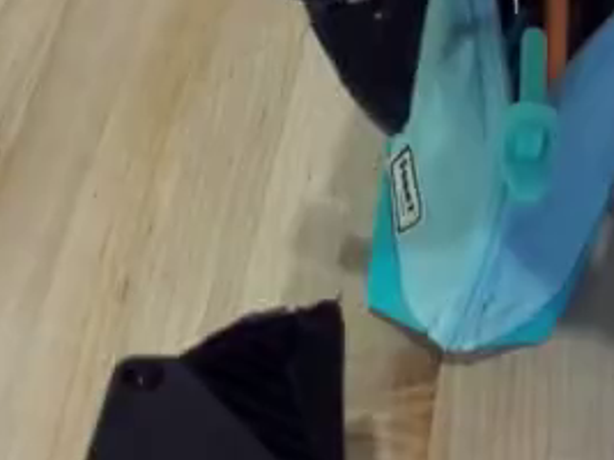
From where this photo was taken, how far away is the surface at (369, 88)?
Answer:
27 cm
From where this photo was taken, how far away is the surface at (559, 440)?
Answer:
32 cm
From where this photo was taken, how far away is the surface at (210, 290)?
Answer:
38 cm
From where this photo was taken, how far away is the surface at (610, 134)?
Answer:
32 cm
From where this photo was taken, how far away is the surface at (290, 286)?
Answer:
37 cm
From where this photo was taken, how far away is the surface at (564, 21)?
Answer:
34 cm
